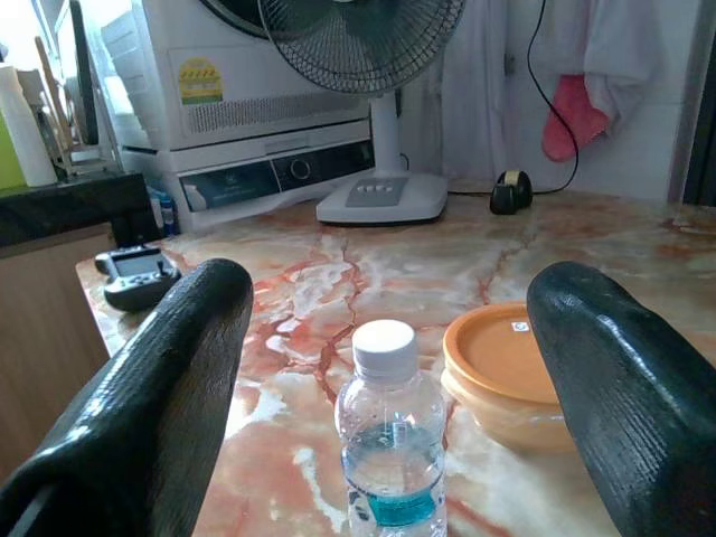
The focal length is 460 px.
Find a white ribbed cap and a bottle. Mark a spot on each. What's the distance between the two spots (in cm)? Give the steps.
White ribbed cap: pixel (384, 344), depth ≈ 20.1 cm
Bottle: pixel (388, 407), depth ≈ 20.6 cm
Difference across the image ≈ 3.0 cm
Depth difference = 20.6 − 20.1 = 0.5 cm
Straight-line distance = √(difference across the image² + depth difference²) = √(3.0² + 0.5²) = 3.0 cm
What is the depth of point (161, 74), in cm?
91.2
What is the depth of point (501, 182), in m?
0.839
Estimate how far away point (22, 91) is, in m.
0.963
